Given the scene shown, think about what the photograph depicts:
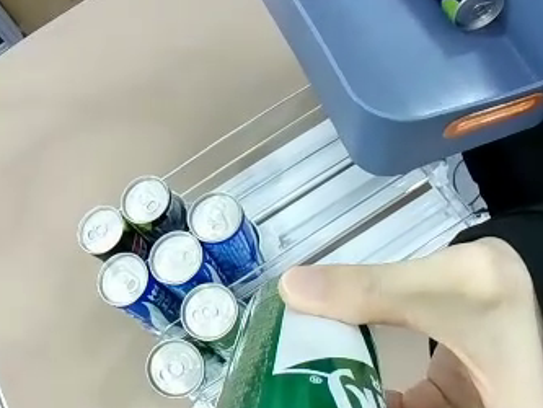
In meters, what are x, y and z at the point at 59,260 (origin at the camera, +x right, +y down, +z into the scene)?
(-0.271, 0.066, 0.713)

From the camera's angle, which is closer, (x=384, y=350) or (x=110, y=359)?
(x=384, y=350)

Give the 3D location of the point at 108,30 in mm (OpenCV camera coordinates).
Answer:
(-249, -274, 859)

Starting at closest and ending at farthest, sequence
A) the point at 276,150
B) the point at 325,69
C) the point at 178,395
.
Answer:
the point at 325,69, the point at 178,395, the point at 276,150

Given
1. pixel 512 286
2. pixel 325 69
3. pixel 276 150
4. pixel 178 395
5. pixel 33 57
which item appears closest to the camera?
pixel 512 286

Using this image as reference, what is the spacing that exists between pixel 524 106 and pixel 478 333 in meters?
0.26

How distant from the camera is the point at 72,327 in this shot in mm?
672

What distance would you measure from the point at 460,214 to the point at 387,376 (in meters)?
0.20

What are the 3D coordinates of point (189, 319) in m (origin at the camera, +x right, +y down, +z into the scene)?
(-0.072, 0.099, 0.501)

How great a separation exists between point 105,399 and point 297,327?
53.9 cm

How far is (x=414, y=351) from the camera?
1.940ft

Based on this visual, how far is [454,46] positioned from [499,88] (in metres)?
0.05

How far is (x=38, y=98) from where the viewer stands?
831 millimetres

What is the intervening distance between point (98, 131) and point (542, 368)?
69.6cm

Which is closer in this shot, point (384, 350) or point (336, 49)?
point (336, 49)

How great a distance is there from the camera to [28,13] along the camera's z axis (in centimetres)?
193.5

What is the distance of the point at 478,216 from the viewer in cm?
62.9

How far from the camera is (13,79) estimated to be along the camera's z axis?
860 mm

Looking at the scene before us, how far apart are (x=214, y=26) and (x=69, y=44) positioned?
0.775 feet

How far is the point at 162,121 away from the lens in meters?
0.77

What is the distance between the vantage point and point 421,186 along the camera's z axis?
66.2 cm

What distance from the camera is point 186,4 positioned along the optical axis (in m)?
0.85

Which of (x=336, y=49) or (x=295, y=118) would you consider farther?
(x=295, y=118)
